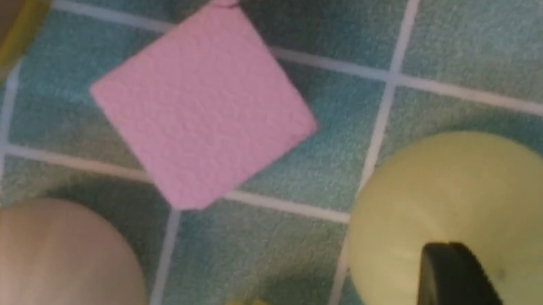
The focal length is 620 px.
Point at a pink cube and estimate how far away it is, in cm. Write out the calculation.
Location: (201, 103)
Endpoints: (136, 155), (274, 59)
Size in pixels = sqrt((274 - 136)^2 + (155 - 59)^2) = 168 px
Real size: about 3.5 cm
Distance = focal length * real size / size in pixels = 620 * 3.5 / 168 = 12.9 cm
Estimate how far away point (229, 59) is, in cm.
12.7
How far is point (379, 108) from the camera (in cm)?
16.5
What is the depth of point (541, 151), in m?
0.167
